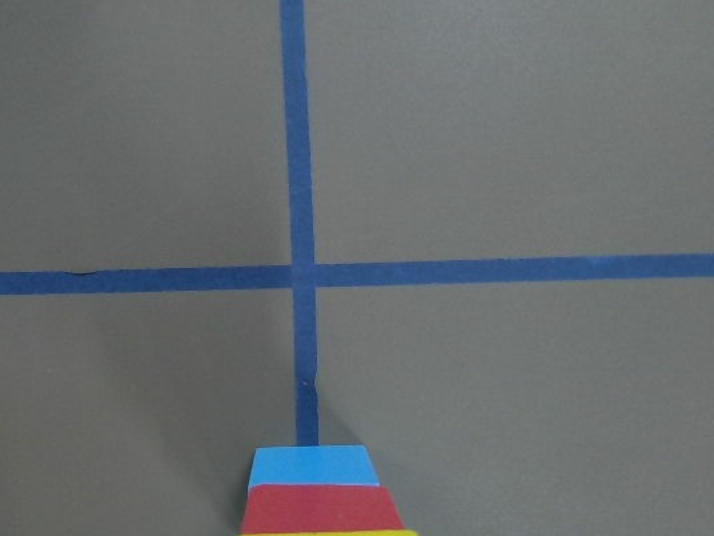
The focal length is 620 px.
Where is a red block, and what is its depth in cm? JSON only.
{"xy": [277, 508], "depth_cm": 20.0}
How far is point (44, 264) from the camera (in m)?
0.269
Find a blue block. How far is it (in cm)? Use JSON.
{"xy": [295, 459], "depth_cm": 25.4}
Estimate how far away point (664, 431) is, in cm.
27.0
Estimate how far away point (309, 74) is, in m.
0.260
